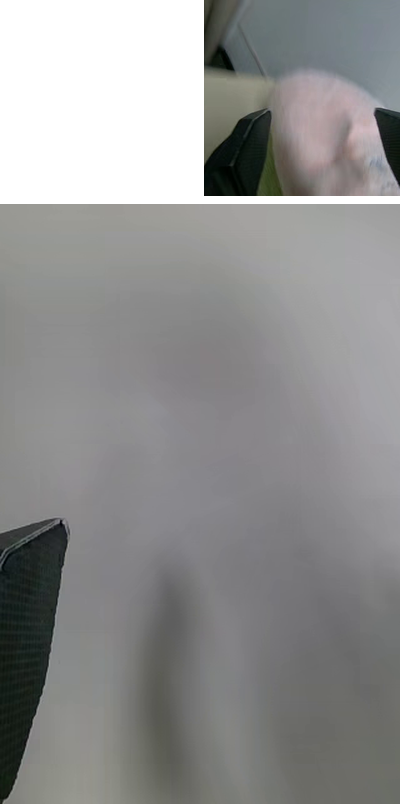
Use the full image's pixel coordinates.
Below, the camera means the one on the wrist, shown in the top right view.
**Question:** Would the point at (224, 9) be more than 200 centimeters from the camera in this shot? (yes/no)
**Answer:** No

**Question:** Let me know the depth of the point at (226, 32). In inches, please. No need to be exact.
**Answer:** 35 inches, roughly.

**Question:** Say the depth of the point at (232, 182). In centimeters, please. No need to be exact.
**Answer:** Around 6 centimeters.

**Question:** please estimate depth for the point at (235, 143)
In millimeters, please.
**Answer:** I'd estimate 66 millimeters.

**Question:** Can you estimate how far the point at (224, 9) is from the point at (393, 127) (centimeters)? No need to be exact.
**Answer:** 98 centimeters or so.

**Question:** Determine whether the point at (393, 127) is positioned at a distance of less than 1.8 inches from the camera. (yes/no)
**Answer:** No

